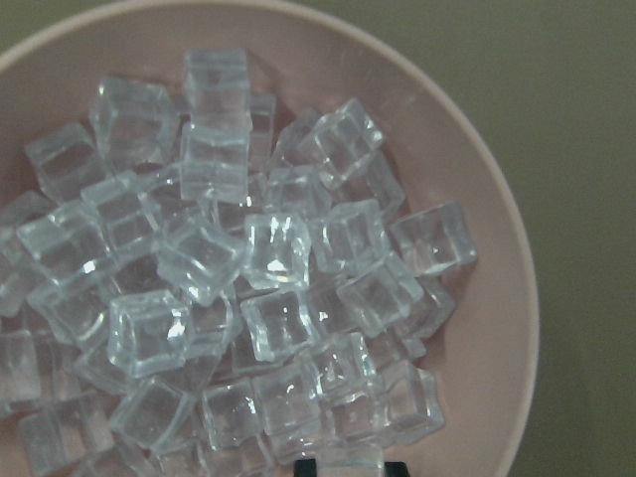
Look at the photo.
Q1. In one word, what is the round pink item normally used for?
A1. Serving

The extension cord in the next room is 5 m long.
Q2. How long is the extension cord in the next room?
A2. The extension cord is 5 m long.

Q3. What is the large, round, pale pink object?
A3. It is a bowl.

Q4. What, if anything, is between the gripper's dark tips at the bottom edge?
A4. A clear cube

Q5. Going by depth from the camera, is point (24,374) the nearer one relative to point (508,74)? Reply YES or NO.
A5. YES.

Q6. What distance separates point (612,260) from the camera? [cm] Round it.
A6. About 28 centimetres from the camera.

